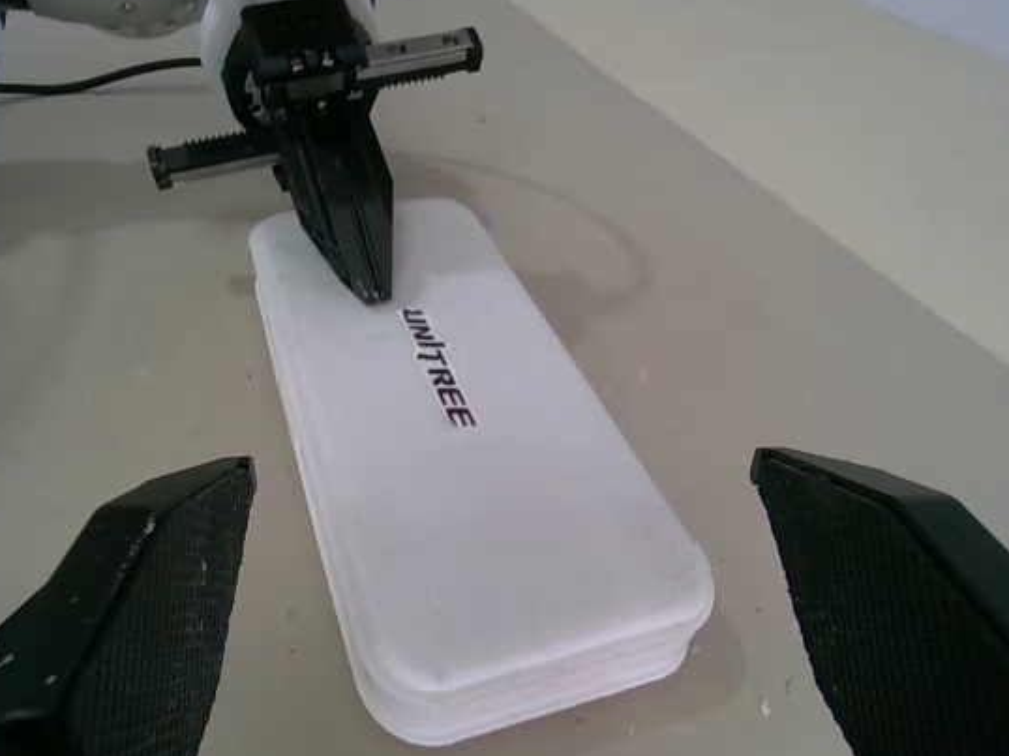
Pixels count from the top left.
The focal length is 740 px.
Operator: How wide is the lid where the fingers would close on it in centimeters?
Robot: 8.9 cm.
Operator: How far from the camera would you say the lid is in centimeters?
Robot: 17.4 cm.
